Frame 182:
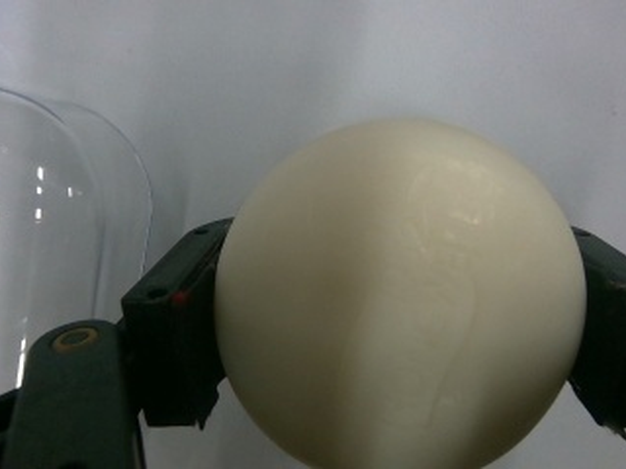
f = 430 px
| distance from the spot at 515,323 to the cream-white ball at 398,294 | 0.8 inches. |
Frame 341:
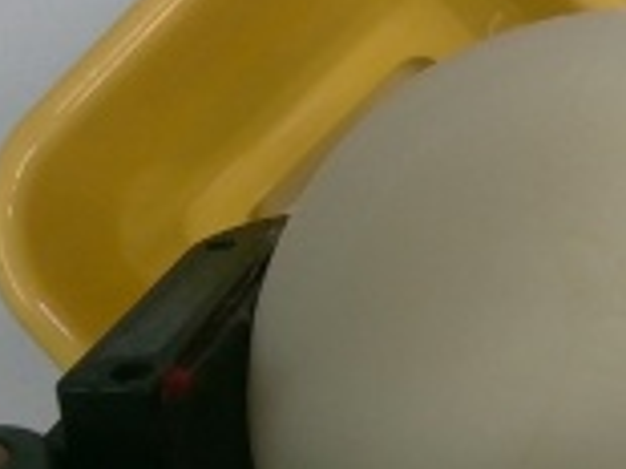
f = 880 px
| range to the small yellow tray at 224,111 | 5.8 inches. |
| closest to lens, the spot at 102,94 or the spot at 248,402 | The spot at 248,402. |
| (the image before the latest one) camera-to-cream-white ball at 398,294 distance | 2.5 inches. |
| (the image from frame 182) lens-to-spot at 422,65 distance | 3.8 inches. |
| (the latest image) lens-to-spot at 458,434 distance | 2.7 inches. |
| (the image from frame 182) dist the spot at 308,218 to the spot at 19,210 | 3.3 inches. |
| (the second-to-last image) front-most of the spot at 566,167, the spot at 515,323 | The spot at 515,323. |
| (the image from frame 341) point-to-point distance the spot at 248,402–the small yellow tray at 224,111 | 3.0 inches. |
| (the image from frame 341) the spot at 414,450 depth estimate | 2.7 inches. |
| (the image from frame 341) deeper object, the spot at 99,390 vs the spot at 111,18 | The spot at 111,18. |
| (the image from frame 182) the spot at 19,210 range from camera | 4.4 inches. |
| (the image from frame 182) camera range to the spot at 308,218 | 2.7 inches. |
